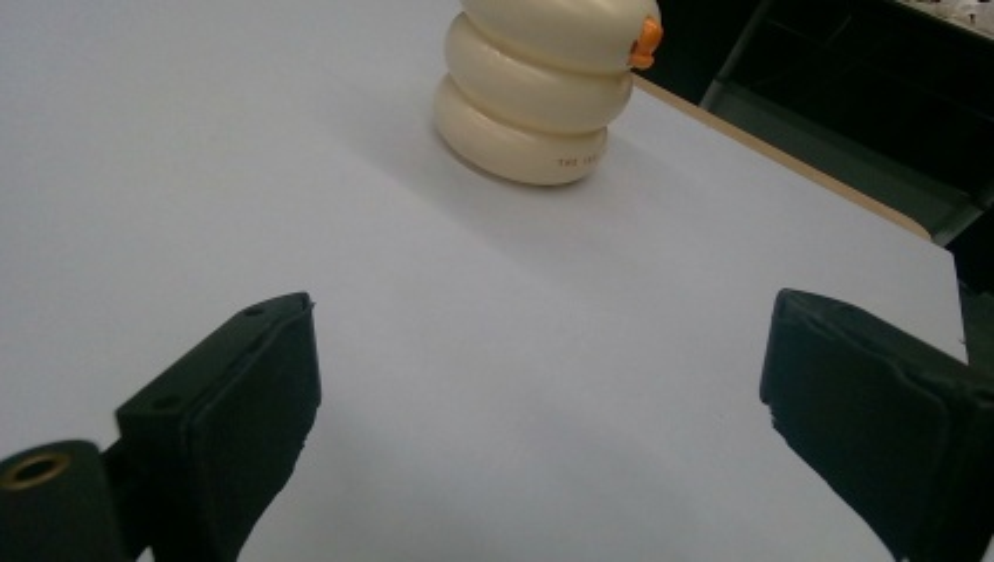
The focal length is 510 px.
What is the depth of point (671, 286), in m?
0.255
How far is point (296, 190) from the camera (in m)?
0.229
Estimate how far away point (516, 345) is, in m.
0.199
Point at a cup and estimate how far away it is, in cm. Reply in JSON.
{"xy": [540, 99], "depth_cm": 24.2}
